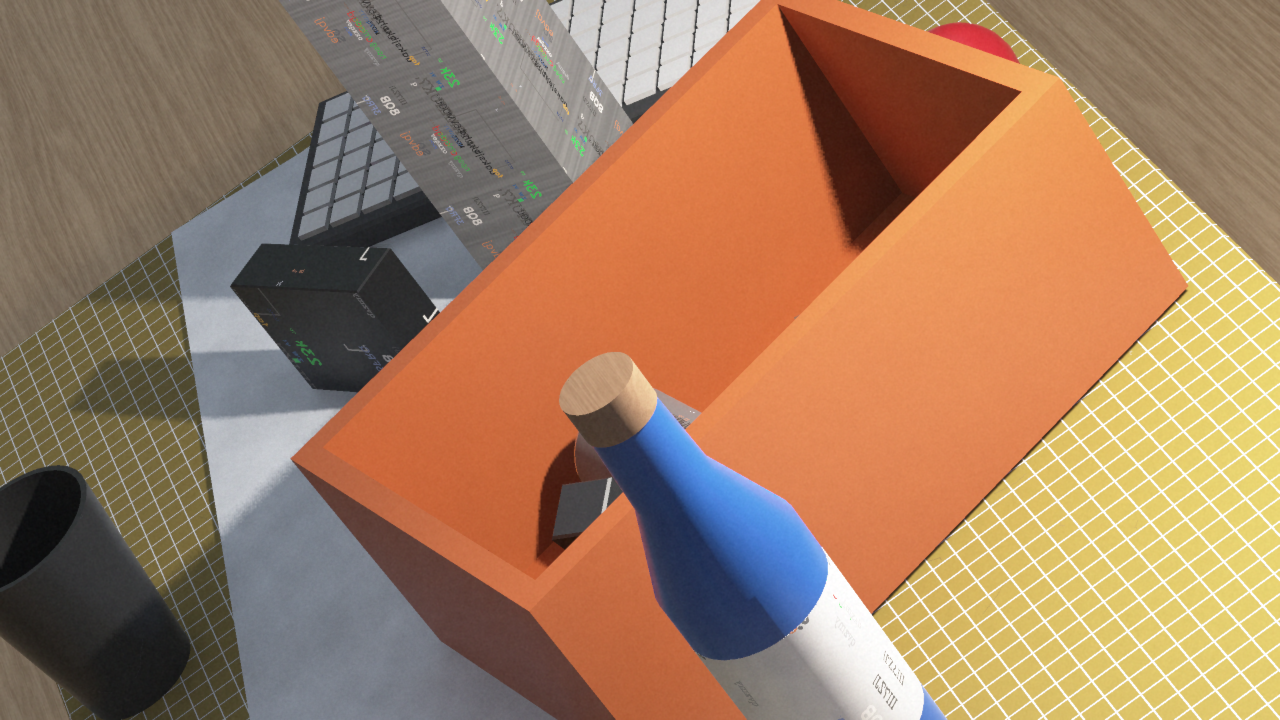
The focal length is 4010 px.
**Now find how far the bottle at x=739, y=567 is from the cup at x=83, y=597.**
They're about 1.5ft apart.

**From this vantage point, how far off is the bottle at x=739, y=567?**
It's about 4.7ft away.

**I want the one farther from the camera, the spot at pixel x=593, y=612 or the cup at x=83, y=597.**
The cup at x=83, y=597 lies farther out.

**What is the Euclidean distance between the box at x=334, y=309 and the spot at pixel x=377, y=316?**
Straight line: 0.1ft.

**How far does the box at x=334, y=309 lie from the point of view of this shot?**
The box at x=334, y=309 sits about 6.1ft away.

